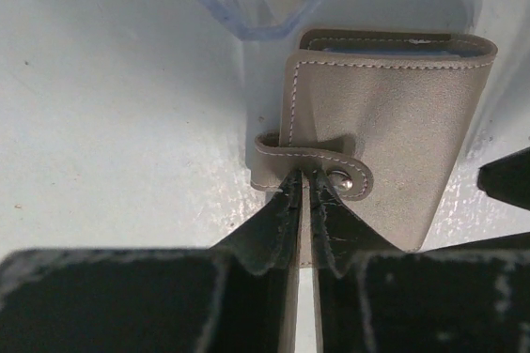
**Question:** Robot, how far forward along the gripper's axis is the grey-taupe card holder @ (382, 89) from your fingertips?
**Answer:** 1.7 cm

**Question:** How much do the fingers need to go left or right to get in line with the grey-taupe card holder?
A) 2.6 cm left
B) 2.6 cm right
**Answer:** B

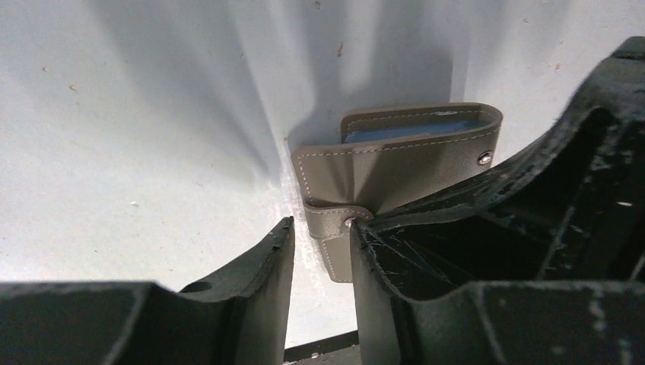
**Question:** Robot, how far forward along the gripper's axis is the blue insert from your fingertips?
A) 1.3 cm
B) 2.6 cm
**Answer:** B

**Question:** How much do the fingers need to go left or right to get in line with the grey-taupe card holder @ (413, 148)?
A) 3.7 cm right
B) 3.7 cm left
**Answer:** A

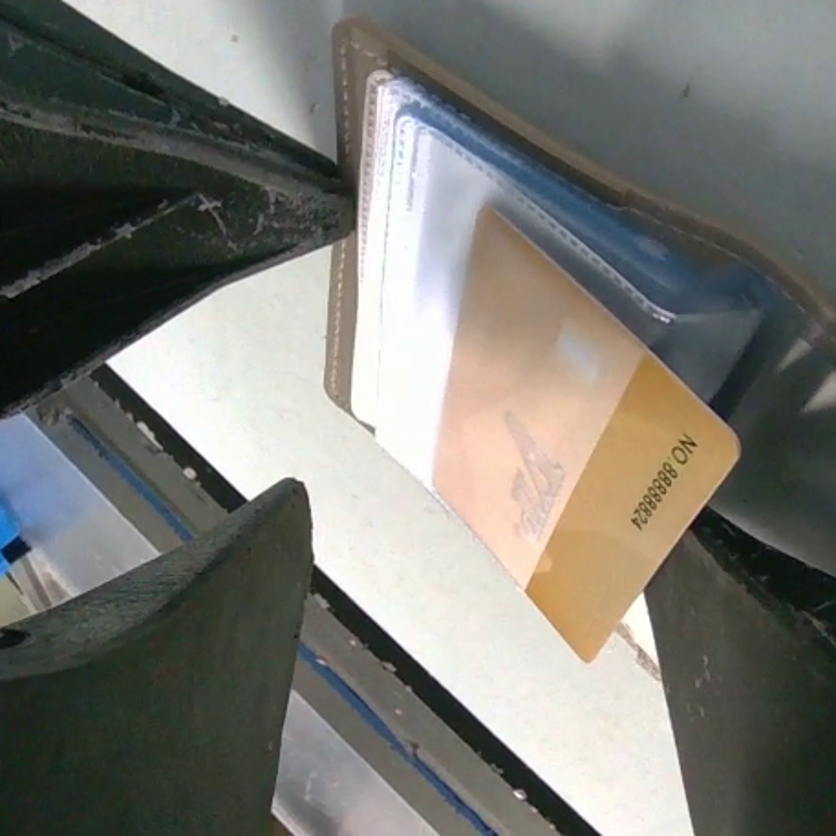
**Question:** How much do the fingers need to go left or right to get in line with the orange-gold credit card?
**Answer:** 1.8 cm right

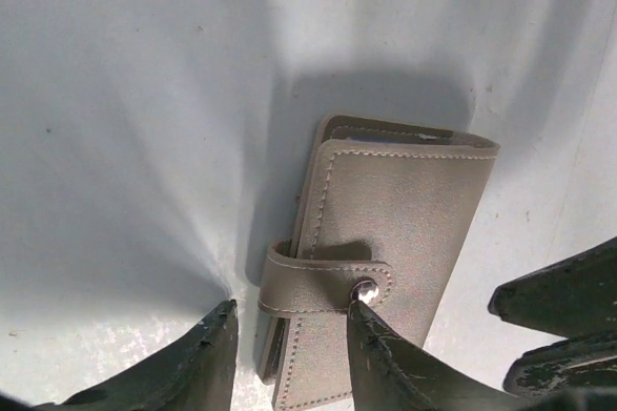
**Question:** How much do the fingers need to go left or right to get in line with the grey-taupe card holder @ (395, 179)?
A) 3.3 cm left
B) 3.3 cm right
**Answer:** B

